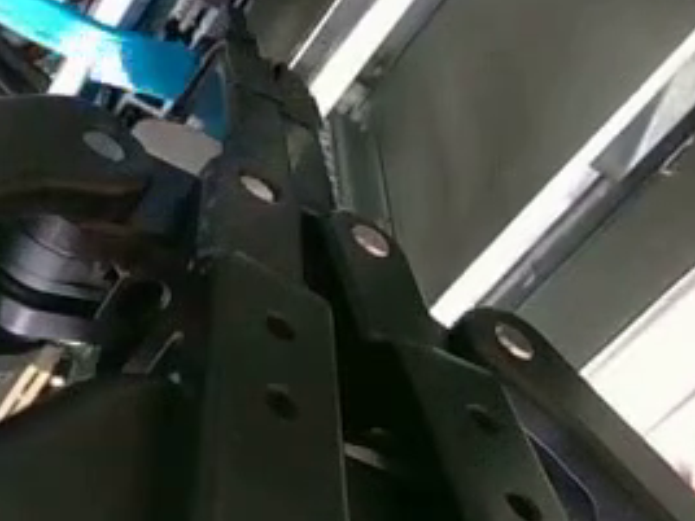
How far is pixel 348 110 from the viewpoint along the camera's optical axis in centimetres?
34.5

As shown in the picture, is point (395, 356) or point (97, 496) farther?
point (395, 356)

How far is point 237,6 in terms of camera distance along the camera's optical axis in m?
0.169

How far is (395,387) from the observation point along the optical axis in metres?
0.106

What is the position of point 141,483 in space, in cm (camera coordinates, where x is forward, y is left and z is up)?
(8.1, 1.6, -1.7)

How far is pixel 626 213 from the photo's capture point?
6.90 inches

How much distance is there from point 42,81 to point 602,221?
0.154 metres

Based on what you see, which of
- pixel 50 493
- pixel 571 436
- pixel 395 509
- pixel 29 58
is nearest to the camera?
pixel 50 493

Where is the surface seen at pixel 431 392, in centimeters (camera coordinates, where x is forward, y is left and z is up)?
(10.2, -0.8, -1.2)

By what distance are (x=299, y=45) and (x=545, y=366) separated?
78 millimetres

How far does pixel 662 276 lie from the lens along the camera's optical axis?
7.18 inches

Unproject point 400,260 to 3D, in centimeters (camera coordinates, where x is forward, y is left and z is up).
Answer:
(13.4, -0.6, 0.0)

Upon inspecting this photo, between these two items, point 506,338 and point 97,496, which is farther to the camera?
point 506,338

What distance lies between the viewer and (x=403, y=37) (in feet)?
1.093

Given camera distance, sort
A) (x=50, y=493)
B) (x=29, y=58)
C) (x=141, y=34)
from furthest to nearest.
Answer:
1. (x=29, y=58)
2. (x=141, y=34)
3. (x=50, y=493)

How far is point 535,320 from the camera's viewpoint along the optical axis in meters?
0.188

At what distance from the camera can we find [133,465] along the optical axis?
8.2 centimetres

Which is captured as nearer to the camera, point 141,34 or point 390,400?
point 390,400

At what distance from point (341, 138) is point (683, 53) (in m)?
0.174

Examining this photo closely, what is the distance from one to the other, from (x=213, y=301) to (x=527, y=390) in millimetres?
41

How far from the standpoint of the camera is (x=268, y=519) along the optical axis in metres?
0.075

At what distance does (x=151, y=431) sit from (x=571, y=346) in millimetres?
119
